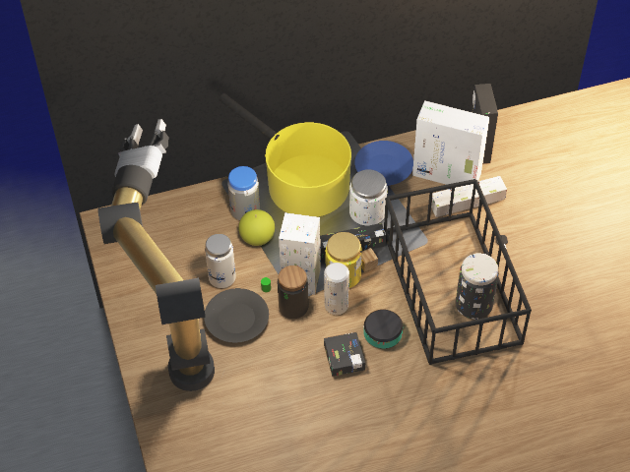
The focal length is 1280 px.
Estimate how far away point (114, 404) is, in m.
3.67
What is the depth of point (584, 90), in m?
3.24
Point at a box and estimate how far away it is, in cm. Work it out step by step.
Location: (345, 354)
Opposite edges: (341, 336), (348, 373)
Size in the image = sqrt((348 - 341)**2 + (373 - 336)**2) = 38 px
True size ~ 8.5 cm
Depth = focal length * true size / size in the image = 1280 * 8.5 / 38 = 286.3 cm
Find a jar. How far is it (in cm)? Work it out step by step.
Location: (243, 191)
Opposite edges: (241, 166), (245, 212)
Size in the image = sqrt((245 - 241)**2 + (212 - 166)**2) = 46 px
True size ~ 10.9 cm
Depth = focal length * true size / size in the image = 1280 * 10.9 / 46 = 303.3 cm
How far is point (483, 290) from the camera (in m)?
2.73
